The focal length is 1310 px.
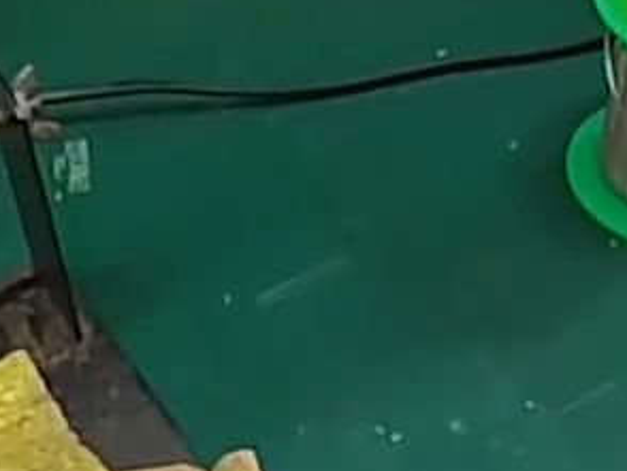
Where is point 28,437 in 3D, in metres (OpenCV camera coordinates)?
(-0.072, 0.051, 0.326)

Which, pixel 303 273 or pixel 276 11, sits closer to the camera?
pixel 303 273

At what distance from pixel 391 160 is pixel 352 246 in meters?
0.03

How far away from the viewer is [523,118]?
424mm

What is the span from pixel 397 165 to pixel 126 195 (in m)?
0.08

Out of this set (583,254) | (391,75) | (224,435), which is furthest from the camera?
(391,75)

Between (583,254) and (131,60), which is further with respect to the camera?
(131,60)

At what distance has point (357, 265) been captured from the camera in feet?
1.27

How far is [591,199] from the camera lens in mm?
400

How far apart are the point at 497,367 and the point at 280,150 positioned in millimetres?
103

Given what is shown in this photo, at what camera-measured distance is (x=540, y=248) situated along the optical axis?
387mm

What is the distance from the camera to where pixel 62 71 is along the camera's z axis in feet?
1.45

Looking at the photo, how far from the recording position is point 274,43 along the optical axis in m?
0.46

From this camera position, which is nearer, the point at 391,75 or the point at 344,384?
the point at 344,384

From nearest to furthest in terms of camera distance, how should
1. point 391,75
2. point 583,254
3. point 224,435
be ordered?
point 224,435 < point 583,254 < point 391,75

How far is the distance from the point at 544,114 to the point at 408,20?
0.215 ft

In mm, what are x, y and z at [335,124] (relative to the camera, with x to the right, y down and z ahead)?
(7, -35, 419)

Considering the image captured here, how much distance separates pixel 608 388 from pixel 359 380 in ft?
0.22

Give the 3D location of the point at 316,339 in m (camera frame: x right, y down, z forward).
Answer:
(0.001, 0.029, 0.370)

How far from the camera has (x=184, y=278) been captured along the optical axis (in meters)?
0.39

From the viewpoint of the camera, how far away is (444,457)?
34.2 cm

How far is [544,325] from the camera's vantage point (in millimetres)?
369

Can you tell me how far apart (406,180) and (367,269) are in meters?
0.04
